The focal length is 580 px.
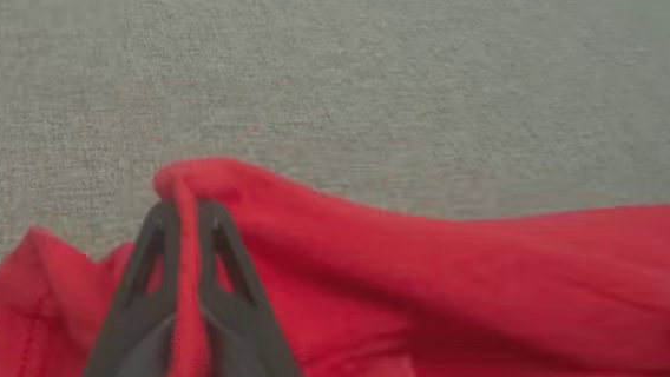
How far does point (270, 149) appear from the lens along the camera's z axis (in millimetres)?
190

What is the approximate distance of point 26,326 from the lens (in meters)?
0.12

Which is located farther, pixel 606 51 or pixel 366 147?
pixel 606 51

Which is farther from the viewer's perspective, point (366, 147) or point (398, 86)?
point (398, 86)

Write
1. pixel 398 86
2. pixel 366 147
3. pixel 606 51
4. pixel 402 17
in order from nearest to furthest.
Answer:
pixel 366 147 < pixel 398 86 < pixel 402 17 < pixel 606 51

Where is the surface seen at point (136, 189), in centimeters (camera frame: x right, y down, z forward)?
(-5.7, 0.0, 16.1)

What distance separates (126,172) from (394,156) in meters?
0.10

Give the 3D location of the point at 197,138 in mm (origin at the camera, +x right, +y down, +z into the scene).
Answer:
(-43, -16, 180)

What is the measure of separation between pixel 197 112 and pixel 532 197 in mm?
124

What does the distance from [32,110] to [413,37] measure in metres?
0.17

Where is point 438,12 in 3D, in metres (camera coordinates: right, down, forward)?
(0.048, -0.084, 0.289)

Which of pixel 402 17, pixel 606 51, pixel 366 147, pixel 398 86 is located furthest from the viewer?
pixel 606 51

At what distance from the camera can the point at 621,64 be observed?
322mm

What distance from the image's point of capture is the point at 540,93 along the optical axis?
0.27 metres

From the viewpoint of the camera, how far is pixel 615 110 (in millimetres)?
287

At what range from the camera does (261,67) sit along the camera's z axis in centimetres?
21.4

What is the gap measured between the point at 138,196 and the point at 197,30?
8.5 centimetres

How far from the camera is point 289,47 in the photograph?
9.01 inches

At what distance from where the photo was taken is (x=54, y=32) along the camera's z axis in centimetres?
18.7

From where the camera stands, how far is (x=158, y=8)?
0.710ft

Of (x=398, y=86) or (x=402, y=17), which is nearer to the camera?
(x=398, y=86)

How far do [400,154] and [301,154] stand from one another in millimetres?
38

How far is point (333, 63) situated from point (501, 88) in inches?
3.04
